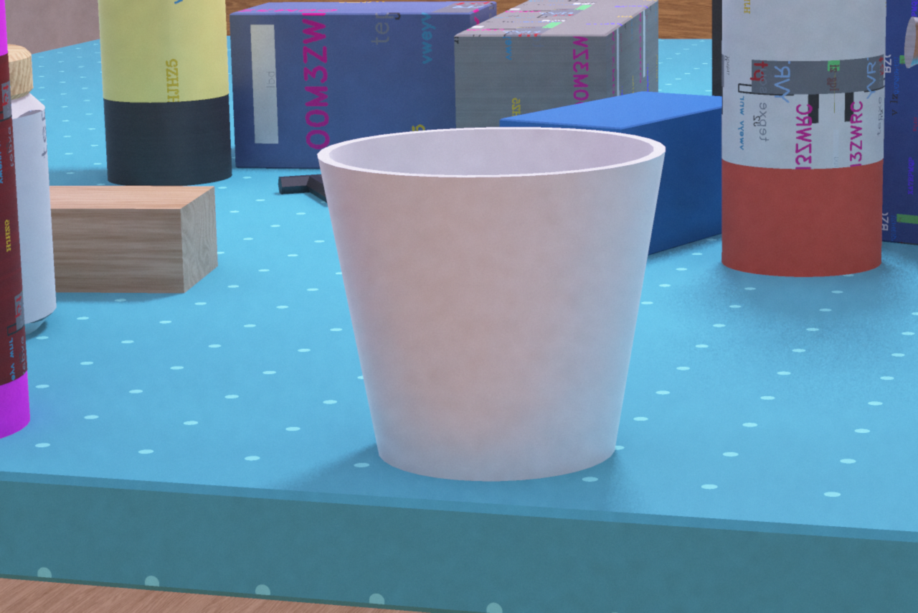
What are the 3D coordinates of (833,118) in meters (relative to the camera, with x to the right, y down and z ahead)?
(0.135, -0.068, 0.836)

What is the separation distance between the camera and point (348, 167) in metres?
0.58

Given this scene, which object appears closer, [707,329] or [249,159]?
[707,329]

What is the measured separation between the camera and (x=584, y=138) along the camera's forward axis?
0.64 metres

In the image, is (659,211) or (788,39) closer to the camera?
(788,39)

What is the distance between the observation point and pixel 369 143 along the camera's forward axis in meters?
0.64

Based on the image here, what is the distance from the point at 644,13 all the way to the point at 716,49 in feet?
0.35

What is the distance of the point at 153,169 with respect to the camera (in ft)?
3.57

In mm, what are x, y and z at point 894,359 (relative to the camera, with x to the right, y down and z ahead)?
(135, 17, 717)

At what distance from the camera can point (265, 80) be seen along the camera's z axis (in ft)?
3.71

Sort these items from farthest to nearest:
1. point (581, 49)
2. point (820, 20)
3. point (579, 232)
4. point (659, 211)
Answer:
point (581, 49) → point (659, 211) → point (820, 20) → point (579, 232)

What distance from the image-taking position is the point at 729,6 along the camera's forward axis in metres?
0.85

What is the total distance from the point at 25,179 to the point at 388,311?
0.708ft

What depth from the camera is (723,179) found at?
0.87 m

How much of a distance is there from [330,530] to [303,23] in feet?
1.86

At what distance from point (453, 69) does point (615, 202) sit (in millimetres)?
537

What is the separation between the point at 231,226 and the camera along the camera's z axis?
0.98m
